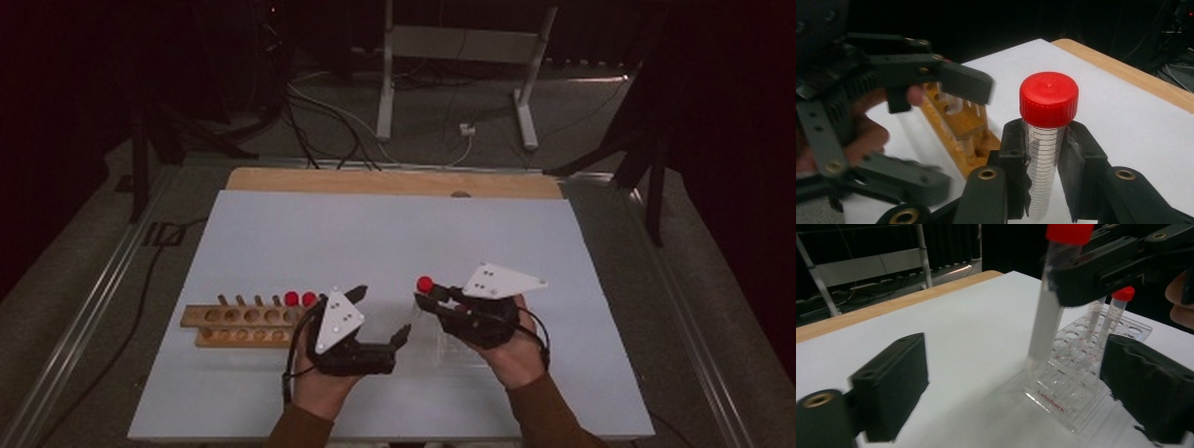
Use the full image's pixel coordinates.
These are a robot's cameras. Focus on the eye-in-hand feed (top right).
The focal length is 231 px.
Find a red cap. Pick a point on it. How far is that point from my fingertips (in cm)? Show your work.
Where the fingertips would meet: at (1038, 139), depth ≈ 11.2 cm
Red cap: at (1048, 98), depth ≈ 6.5 cm
Ahead = object depth - fingertip depth = 6.5 - 11.2 = -4.7 cm
Right of the fingertips ≈ -0.1 cm
Down from the fingertips ≈ -1.4 cm
Distance = √(ahead² + right² + down²) = √((-4.7)² + (-0.1)² + (-1.4)²) = 4.9 cm
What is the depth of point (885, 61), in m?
0.149
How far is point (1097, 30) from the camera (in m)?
1.512
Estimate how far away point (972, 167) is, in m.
0.293
